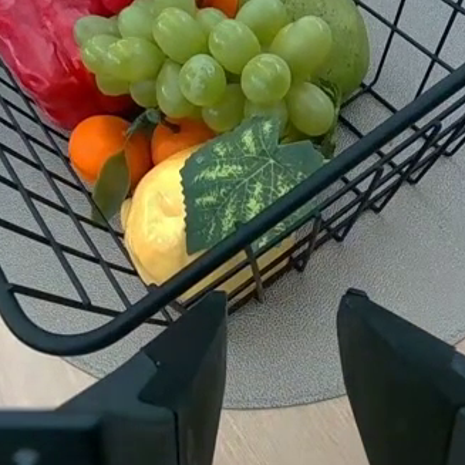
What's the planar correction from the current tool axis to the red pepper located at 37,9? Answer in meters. 0.120 m left and 0.079 m up
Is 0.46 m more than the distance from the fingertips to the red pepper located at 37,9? yep
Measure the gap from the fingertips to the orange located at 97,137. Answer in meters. 0.162 m
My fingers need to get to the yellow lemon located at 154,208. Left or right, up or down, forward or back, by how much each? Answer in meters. 0.045 m left, 0.001 m up and 0.071 m forward
